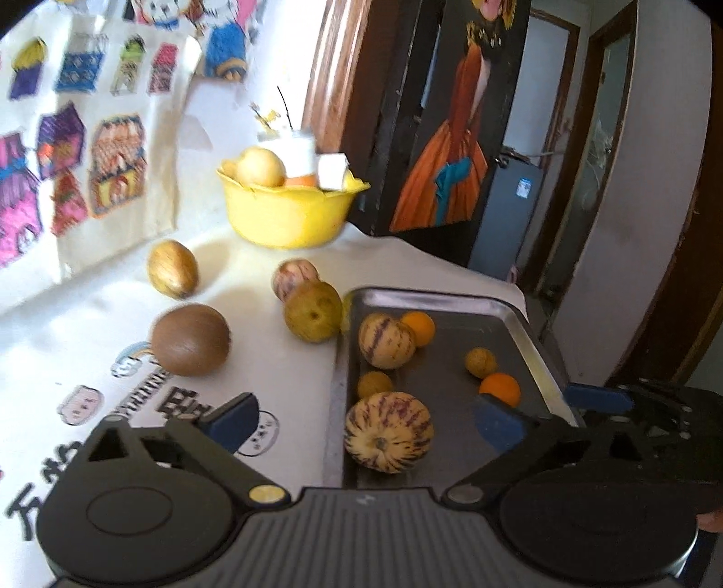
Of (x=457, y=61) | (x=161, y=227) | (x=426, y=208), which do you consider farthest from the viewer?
(x=426, y=208)

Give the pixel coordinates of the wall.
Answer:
[67,148]

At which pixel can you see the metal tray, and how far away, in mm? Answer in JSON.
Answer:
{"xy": [453, 300], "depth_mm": 373}

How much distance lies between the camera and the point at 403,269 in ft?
1.538

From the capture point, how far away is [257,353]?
26.7 centimetres

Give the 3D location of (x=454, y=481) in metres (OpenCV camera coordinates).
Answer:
(0.060, 0.119, 0.188)

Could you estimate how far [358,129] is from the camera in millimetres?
577

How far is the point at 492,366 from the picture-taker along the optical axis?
0.878ft

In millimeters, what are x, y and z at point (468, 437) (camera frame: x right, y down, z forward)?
(78, 103, 221)

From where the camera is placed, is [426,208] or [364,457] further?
[426,208]

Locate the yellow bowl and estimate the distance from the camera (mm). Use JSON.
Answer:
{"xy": [290, 212], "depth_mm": 393}

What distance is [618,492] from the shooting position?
44 mm

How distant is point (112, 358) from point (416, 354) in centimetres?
26.7

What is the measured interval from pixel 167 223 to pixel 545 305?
2.272 metres

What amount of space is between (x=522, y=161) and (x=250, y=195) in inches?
65.62

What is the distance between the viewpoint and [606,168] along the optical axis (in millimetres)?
1186

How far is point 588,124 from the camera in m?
1.646

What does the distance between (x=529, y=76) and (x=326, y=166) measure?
7.076 feet

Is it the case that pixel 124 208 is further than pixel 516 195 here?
No

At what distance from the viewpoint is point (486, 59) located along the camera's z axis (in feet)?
2.801
